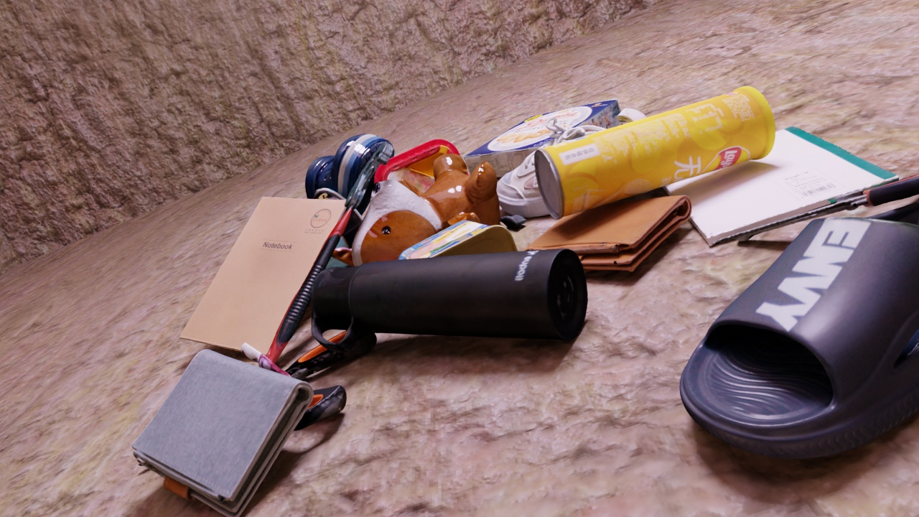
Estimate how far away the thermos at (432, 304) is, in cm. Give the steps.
Opposite edges: (311, 304), (587, 294)
Physical size across the view: about 22.8 cm
Size in pixels = sqrt((587 - 311)^2 + (304 - 294)^2) = 276 px
Focal length: about 660 px
Distance = focal length * physical size / size in pixels = 660 * 22.8 / 276 = 54.5 cm
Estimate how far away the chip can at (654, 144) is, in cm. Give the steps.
Opposite edges: (539, 188), (773, 115)
Physical size across the view: about 23.1 cm
Size in pixels = sqrt((773 - 539)^2 + (188 - 115)^2) = 245 px
Distance = focal length * physical size / size in pixels = 660 * 23.1 / 245 = 62.2 cm
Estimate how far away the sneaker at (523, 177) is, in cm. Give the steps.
Opposite edges: (628, 108), (521, 216)
Physical size across the view: about 17.3 cm
Size in pixels = sqrt((628 - 521)^2 + (216 - 108)^2) = 152 px
Distance = focal length * physical size / size in pixels = 660 * 17.3 / 152 = 75.1 cm
